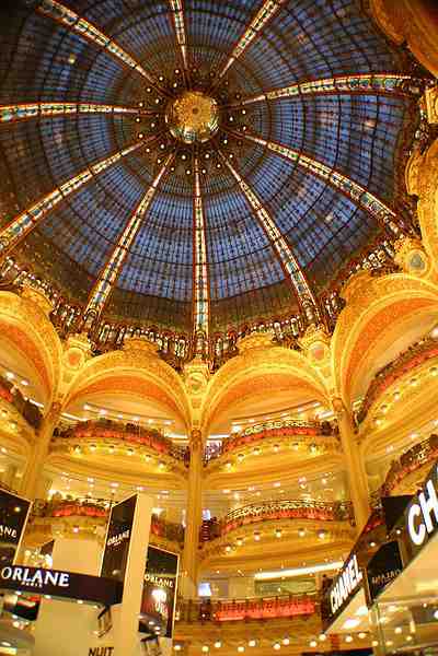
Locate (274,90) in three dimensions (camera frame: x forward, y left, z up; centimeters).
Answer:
(3606, -390, 1680)

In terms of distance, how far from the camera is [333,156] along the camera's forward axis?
3631cm

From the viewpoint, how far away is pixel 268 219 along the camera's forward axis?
131ft

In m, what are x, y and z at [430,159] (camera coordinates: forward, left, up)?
(28.61, -11.86, 9.47)

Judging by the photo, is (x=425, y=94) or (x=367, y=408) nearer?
(x=425, y=94)

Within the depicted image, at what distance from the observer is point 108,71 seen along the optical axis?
116 feet

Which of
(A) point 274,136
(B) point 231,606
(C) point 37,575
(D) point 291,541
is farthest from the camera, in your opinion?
(A) point 274,136

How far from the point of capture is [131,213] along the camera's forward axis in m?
40.3

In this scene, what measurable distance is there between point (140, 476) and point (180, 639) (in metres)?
12.1

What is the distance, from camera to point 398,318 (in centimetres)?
3531

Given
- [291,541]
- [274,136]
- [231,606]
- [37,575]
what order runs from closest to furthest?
[37,575]
[231,606]
[291,541]
[274,136]

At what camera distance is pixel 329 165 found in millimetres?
36656

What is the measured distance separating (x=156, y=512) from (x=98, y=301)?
1645 cm

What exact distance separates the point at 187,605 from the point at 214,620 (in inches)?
61.5

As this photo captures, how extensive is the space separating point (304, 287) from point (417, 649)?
109 feet

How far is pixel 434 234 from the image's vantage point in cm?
3072

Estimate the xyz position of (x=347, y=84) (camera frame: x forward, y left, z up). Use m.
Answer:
(32.41, -8.15, 15.44)

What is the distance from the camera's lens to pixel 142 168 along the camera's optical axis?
39.9 metres

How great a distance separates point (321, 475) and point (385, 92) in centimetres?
2464

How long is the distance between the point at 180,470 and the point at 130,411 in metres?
7.69

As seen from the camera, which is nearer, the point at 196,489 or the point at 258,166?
the point at 196,489

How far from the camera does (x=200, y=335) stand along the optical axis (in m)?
41.4

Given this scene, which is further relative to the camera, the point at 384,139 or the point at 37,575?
the point at 384,139
